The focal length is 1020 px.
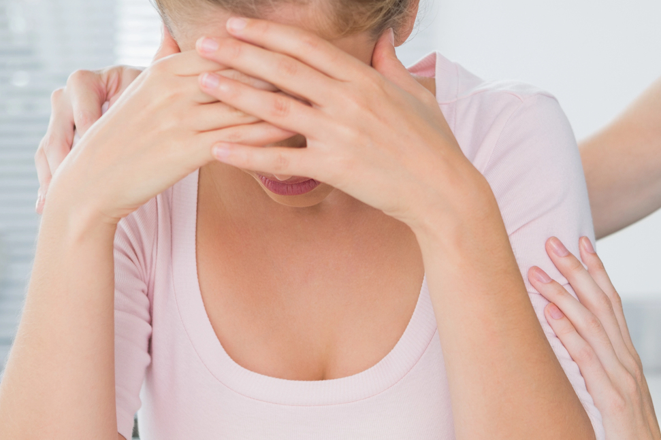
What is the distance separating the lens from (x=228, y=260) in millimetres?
965

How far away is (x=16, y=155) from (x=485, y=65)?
1146 mm

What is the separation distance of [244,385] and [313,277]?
13cm

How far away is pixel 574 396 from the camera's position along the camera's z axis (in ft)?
2.68

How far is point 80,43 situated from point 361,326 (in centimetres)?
178

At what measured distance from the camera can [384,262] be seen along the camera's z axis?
0.96m

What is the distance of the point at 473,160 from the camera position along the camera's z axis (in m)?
0.95

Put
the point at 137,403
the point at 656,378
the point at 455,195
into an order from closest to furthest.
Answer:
the point at 455,195
the point at 137,403
the point at 656,378

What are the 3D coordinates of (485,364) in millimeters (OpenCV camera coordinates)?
(121, 114, 792)

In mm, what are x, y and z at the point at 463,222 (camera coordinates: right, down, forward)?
(102, 2, 772)

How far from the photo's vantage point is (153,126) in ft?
2.62

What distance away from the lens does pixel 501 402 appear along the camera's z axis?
31.2 inches

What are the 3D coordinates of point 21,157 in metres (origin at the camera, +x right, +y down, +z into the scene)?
(-0.74, -0.15, 2.53)

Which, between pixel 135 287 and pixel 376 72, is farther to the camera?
pixel 135 287

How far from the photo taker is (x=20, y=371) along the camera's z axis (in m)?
0.85

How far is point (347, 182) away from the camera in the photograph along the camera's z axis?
768 millimetres

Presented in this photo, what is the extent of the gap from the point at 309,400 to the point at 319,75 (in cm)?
29

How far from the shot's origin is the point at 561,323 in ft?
2.84

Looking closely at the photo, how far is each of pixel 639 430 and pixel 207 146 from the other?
0.44m

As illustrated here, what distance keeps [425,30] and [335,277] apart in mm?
1532

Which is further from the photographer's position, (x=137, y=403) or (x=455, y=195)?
(x=137, y=403)

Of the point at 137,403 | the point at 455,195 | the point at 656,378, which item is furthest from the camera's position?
the point at 656,378
